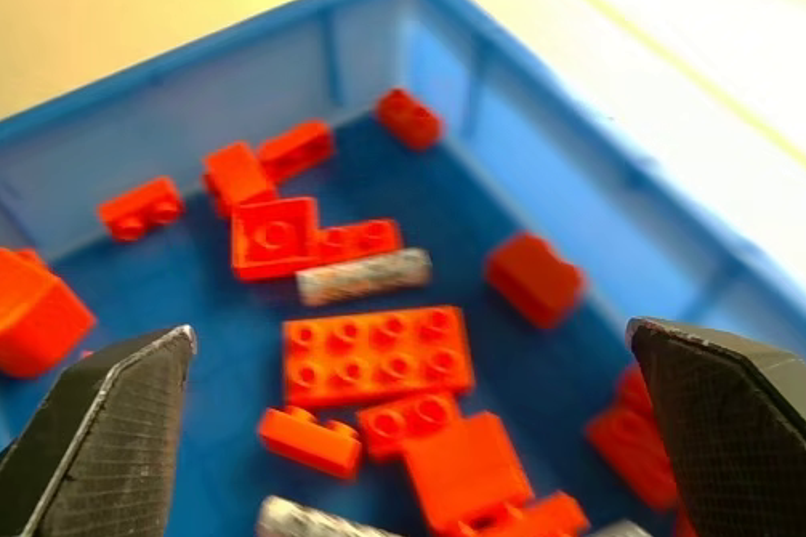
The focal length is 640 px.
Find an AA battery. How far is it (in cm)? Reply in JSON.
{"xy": [398, 270], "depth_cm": 23.0}
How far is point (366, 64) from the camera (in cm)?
27.2
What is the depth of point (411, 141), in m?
0.267
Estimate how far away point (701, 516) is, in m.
0.081
